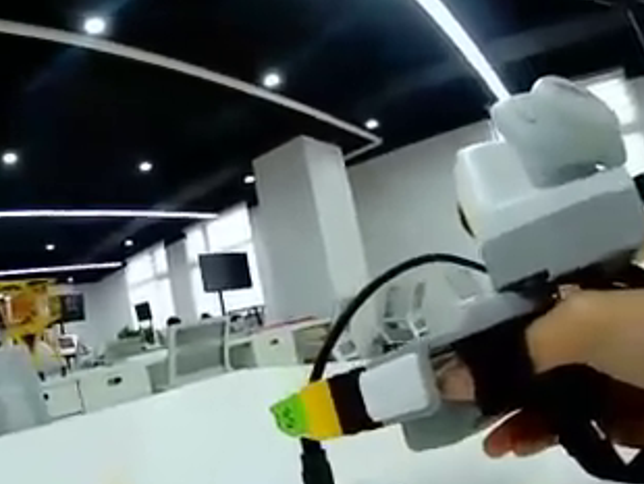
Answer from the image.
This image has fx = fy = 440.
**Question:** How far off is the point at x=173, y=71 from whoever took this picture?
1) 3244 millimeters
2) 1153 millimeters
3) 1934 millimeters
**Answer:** 1

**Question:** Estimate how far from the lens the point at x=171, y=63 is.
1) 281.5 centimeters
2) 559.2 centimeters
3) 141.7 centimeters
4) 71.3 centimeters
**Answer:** 1

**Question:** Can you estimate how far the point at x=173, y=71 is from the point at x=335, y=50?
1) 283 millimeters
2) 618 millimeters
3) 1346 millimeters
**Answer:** 3

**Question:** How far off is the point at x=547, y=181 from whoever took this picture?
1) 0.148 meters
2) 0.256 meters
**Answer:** 1

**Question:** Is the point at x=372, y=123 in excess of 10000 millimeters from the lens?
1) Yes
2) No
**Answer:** 2

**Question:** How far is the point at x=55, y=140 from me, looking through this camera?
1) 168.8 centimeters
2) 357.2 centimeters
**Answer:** 2

